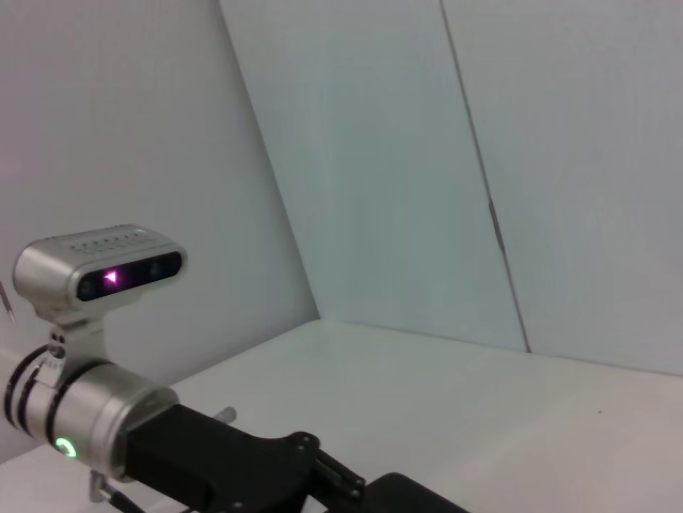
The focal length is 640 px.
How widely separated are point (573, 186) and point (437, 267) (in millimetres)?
211

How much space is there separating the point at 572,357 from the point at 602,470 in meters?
0.17

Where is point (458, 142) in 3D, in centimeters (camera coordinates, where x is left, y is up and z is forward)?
(-10.6, 11.3, 62.9)

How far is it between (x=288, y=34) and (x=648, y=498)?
2.098 feet

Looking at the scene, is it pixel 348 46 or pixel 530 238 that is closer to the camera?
pixel 530 238

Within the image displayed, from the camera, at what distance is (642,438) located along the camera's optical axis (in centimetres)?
46.4

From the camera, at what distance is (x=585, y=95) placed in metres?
0.50

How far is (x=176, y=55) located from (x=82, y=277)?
0.61 metres

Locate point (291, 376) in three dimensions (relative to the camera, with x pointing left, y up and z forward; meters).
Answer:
(0.069, -0.142, 0.778)

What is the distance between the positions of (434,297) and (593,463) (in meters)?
0.31

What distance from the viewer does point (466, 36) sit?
1.910ft

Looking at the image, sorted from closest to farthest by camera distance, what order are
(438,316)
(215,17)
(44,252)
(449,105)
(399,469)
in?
1. (44,252)
2. (399,469)
3. (449,105)
4. (438,316)
5. (215,17)

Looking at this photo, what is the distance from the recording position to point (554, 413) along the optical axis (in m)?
0.53

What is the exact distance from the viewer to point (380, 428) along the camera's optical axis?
23.08 inches

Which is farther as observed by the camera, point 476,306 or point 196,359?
point 196,359

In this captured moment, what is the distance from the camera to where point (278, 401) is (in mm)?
713

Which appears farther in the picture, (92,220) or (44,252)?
(92,220)

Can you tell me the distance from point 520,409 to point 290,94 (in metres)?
0.50

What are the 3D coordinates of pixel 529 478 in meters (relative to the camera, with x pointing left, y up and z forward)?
(-0.126, -0.153, 0.456)

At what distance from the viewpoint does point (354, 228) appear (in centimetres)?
82.5

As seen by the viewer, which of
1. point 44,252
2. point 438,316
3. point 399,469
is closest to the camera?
point 44,252

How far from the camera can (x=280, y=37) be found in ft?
2.69

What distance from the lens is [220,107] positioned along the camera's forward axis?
913 millimetres
